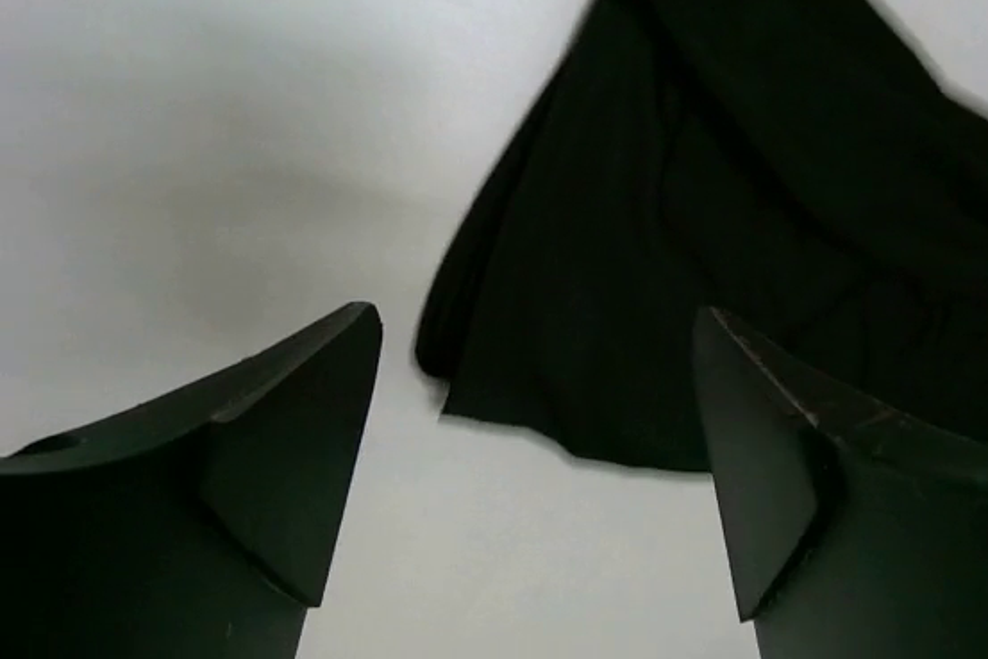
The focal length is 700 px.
(1) Left or right: which way must the jaws travel to line up with the shorts near 787,218?
Solution: right
(2) What's the remaining forward stroke to the shorts near 787,218 in m?
Solution: 0.151 m
